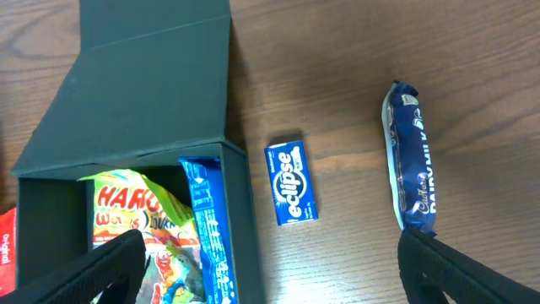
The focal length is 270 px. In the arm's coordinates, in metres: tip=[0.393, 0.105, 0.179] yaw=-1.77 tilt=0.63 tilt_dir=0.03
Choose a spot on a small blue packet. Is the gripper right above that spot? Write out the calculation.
Small blue packet: at (406, 138)
Going straight down, the gripper lands at: (297, 219)
Error right in the image ≈ 0.101 m
Error up in the image ≈ 0.072 m
Image right, in the arm's axes = (cos(yaw), sin(yaw)) = (cos(-1.77), sin(-1.77)) = (-0.198, -0.980)
Image up, in the arm's axes = (-sin(yaw), cos(yaw)) = (0.980, -0.198)
Move = error right * image right + error up * image up = 0.101 * (-0.198, -0.980) + 0.072 * (0.980, -0.198) = (0.051, -0.113) m
Goal = tip + move = (0.393, 0.105) + (0.051, -0.113) = (0.444, -0.008) m
Length of the move = sqrt(0.051^2 + (-0.113)^2) = 0.124 m
Lined up (within 0.02 m)? 0.124 >= 0.02, so no
